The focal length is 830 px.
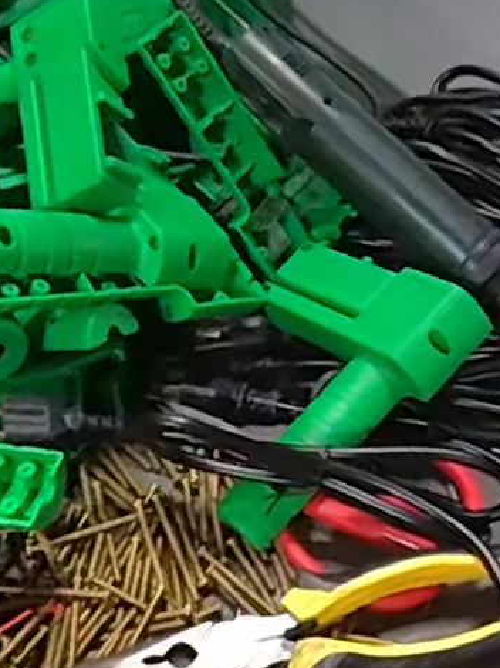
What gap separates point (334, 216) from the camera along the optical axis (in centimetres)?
50.6

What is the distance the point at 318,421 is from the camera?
37.7cm

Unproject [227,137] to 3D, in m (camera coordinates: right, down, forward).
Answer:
(-0.011, -0.105, 0.452)

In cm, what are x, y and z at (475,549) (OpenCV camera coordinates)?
(9.1, 8.7, 32.8)

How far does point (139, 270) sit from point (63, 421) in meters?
0.09

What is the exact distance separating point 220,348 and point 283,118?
127mm

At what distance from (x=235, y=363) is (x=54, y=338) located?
0.10 meters

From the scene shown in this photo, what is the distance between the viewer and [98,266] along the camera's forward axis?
1.280 feet

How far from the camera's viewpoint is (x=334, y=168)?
1.468 feet

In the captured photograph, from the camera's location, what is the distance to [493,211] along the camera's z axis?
49.1 cm

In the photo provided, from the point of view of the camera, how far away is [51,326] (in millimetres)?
394

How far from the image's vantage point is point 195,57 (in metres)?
0.43

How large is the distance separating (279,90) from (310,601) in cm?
26.2

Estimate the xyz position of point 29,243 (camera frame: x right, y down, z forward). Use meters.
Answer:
(-0.092, -0.037, 0.356)

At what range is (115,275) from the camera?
0.41 meters

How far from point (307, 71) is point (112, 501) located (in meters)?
0.24

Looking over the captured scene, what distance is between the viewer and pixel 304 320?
41.8 centimetres
